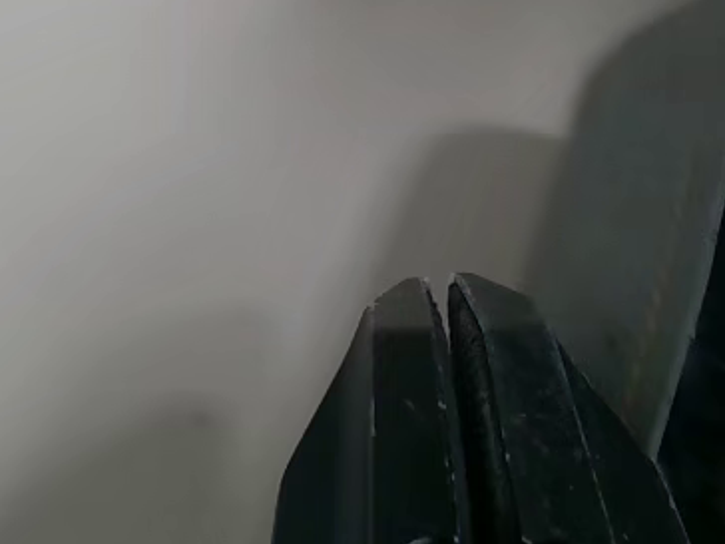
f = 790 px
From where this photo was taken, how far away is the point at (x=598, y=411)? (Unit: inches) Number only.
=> 2.7
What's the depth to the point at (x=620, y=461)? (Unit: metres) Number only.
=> 0.065
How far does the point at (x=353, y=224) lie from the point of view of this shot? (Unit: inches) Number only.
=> 5.1
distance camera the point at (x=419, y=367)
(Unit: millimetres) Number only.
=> 72
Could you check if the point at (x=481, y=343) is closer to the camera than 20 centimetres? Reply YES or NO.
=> YES
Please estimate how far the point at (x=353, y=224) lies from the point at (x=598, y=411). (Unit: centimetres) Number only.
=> 6.7
